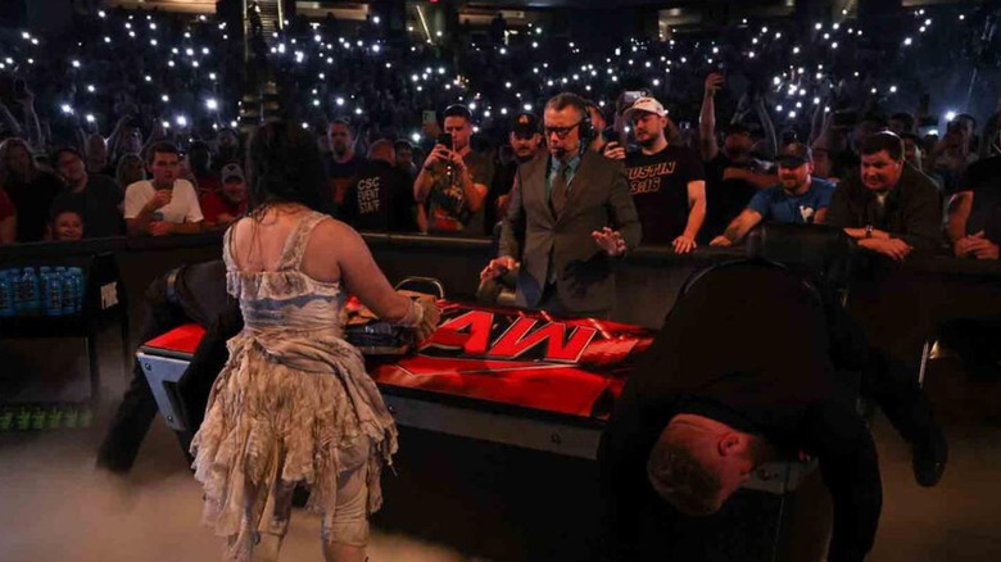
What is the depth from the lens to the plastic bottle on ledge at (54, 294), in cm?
452.1
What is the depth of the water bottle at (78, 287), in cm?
460.9
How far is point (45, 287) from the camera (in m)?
4.50
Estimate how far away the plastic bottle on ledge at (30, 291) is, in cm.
446.5
